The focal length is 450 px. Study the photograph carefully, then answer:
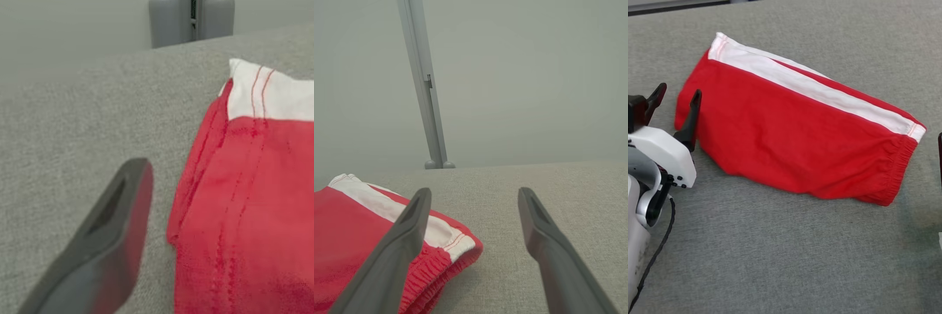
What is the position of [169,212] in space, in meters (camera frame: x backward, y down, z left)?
(-0.179, 0.022, -0.005)

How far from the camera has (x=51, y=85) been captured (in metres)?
0.251

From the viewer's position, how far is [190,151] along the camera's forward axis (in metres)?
0.202

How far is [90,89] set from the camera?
9.66 inches

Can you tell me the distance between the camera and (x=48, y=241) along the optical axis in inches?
6.93

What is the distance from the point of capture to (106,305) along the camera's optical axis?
0.262 feet

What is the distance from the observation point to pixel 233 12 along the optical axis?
56.8cm

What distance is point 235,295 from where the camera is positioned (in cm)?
13.2

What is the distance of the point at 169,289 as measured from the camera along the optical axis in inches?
6.15

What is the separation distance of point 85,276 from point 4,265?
0.105 meters

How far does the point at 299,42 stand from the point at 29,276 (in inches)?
8.08

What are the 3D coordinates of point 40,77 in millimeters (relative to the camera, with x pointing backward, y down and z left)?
(-257, -43, 61)

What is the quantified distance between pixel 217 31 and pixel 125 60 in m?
0.352

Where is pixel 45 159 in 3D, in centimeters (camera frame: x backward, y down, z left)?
(-20.7, 0.1, 4.7)

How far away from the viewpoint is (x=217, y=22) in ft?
1.893

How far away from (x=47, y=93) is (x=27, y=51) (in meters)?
0.354
